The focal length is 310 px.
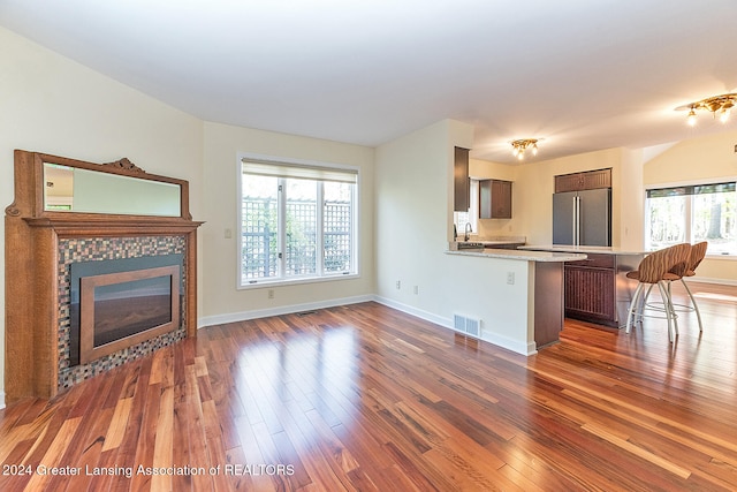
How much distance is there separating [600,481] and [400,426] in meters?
1.00

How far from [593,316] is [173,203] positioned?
515 centimetres

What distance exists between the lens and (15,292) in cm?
218

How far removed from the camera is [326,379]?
2.52 m

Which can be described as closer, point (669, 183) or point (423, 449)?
point (423, 449)

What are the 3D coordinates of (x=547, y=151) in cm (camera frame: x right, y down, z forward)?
(310, -164, 540)

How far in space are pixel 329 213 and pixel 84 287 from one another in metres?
3.08

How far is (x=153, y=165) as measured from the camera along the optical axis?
10.6 feet

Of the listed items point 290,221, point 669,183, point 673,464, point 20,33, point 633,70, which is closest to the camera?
point 673,464

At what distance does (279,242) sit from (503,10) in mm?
3656

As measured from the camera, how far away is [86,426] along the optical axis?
75.1 inches

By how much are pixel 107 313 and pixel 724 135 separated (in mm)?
10078

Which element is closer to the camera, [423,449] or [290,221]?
[423,449]

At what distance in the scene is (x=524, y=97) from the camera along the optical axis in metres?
3.16

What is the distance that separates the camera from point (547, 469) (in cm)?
156

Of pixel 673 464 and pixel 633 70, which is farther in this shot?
pixel 633 70

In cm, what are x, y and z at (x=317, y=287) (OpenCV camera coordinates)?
(-78, 63, 477)

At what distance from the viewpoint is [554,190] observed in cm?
602

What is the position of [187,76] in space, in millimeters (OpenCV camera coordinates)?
(-1594, -1488, 2738)

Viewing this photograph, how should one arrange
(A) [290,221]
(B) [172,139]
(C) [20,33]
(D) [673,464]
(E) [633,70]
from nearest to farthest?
(D) [673,464] < (C) [20,33] < (E) [633,70] < (B) [172,139] < (A) [290,221]

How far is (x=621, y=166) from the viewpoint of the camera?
517 cm

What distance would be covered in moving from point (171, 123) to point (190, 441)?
319 centimetres

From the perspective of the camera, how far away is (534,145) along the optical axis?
15.6 feet
